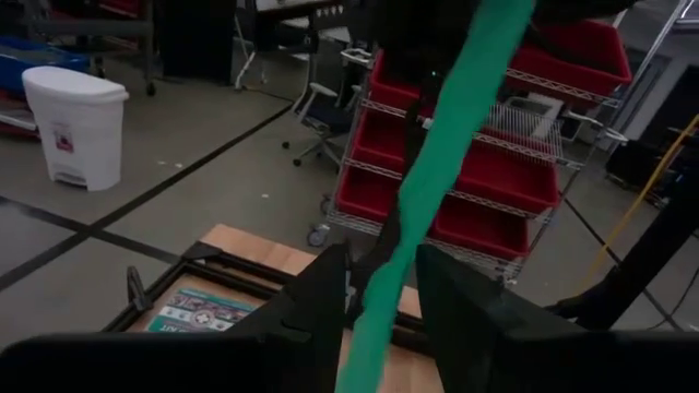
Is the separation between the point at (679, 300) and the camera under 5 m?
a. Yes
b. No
a.
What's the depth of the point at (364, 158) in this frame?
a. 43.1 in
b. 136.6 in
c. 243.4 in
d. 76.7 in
d.
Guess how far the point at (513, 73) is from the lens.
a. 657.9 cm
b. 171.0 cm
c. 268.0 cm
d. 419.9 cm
b.
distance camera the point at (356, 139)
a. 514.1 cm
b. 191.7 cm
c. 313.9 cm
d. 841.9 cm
b.
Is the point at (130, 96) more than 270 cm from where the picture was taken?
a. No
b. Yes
b.
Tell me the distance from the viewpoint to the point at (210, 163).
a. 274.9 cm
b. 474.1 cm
a.
